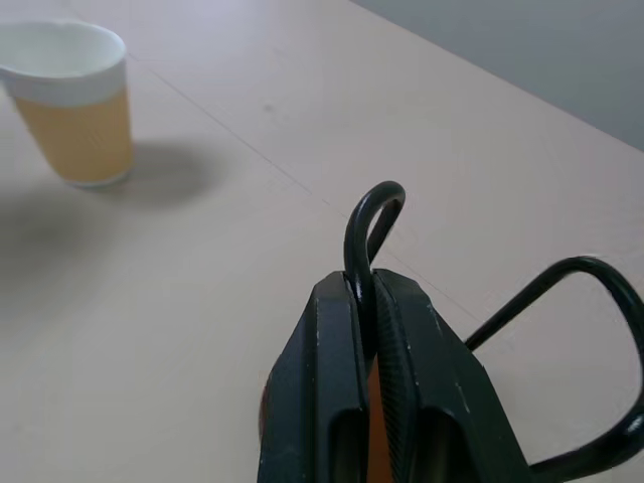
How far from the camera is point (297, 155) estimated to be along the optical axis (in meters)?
0.350

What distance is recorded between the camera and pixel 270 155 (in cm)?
34.3

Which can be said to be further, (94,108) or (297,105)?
(297,105)

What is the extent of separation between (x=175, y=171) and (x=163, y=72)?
151 millimetres

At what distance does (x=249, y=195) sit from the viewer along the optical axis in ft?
1.002

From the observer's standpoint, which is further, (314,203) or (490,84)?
(490,84)

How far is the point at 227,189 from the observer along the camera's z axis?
30.5 cm

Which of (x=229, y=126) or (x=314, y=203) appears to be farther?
(x=229, y=126)

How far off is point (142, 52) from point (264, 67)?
5.03 inches

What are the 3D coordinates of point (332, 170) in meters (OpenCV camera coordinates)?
(0.014, -0.063, 0.346)

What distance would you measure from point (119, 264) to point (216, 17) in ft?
1.304

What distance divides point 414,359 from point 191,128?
331 millimetres

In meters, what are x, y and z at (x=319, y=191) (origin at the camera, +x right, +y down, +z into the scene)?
(0.003, -0.042, 0.325)

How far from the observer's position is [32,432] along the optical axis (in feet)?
0.580

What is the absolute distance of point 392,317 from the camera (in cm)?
7.3

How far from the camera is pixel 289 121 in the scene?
38.2 centimetres

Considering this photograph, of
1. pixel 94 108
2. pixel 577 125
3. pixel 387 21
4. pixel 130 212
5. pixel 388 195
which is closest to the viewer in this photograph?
pixel 388 195

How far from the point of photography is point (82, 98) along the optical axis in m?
0.229

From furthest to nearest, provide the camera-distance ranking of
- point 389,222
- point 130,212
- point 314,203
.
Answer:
point 314,203, point 130,212, point 389,222

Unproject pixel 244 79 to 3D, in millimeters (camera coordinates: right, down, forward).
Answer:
(-76, -171, 415)

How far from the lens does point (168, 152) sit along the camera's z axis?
32.0 centimetres

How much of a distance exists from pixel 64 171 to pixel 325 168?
0.647ft

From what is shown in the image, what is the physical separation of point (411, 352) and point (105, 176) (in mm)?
279
